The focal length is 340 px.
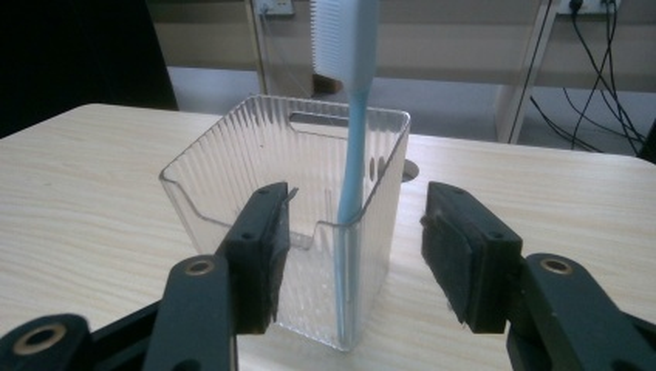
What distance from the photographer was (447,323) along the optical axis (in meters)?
0.21

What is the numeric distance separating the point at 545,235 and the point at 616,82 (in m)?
1.40

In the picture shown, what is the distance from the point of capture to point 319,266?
0.16 metres

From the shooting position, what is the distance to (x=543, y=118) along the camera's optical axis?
1.78 metres

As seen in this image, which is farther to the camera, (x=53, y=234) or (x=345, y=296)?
(x=53, y=234)

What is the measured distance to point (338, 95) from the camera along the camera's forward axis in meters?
2.27

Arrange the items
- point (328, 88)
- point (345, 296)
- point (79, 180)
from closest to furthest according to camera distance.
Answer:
point (345, 296) < point (79, 180) < point (328, 88)

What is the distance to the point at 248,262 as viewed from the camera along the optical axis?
0.238 feet

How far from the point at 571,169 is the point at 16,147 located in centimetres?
67.0

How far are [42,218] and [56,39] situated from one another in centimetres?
124.3

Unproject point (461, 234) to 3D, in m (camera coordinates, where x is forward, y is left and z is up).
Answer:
(0.079, -0.032, -0.012)

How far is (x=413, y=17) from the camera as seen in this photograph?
1376 mm

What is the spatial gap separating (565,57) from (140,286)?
5.120 feet

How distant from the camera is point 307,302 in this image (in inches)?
7.32

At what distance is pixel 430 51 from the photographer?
143.1cm

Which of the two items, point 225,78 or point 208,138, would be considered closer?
point 208,138

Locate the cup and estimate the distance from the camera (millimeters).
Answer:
(308, 271), 167 millimeters

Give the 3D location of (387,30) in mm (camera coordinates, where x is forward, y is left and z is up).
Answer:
(1437, -257, 666)

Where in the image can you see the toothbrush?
[351,139]
